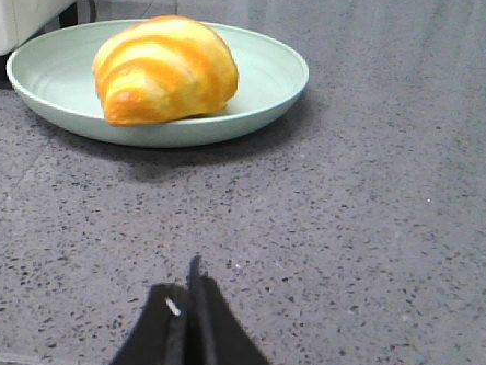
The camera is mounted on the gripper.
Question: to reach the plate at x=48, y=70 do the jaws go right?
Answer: no

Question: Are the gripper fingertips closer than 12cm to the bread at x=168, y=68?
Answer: no

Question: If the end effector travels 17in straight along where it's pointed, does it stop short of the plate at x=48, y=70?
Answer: no

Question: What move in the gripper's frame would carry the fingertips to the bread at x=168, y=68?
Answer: 0.8cm left, 2.7cm up and 17.2cm forward

